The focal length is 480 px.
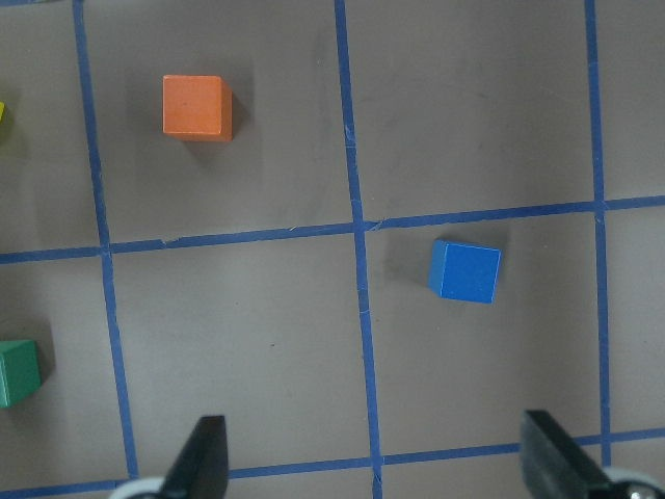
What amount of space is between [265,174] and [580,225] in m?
0.309

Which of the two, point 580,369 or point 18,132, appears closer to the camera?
point 18,132

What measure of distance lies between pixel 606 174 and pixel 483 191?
0.395 feet

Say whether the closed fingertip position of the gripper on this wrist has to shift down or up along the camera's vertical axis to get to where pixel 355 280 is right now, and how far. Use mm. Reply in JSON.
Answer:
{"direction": "up", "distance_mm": 28}

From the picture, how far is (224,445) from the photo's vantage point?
0.146 meters

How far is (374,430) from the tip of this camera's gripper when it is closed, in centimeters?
34.9

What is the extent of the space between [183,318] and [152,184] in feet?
0.434

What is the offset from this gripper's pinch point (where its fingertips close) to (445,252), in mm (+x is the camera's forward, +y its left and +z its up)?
(263, -85, 55)

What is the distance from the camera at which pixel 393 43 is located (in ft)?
1.483

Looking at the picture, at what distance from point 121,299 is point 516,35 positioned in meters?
0.454

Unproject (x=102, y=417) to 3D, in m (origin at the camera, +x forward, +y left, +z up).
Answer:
(0.478, 0.230, -0.166)

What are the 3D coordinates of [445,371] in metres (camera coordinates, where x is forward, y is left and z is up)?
(0.482, -0.110, -0.122)

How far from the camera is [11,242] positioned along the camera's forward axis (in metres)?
0.461

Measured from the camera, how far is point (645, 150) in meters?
0.465

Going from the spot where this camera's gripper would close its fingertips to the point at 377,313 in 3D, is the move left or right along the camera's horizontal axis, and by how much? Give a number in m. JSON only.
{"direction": "right", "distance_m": 0.030}

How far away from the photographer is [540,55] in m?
0.455

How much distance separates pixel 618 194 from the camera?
46.9cm

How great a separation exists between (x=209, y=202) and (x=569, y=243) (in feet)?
1.155

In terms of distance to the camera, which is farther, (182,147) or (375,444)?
(375,444)

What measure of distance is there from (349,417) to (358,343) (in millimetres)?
76

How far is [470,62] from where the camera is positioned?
0.455 metres

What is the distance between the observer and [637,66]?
45.8cm

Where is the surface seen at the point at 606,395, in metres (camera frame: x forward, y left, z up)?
(0.488, -0.275, -0.148)

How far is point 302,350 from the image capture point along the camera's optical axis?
47.7 cm
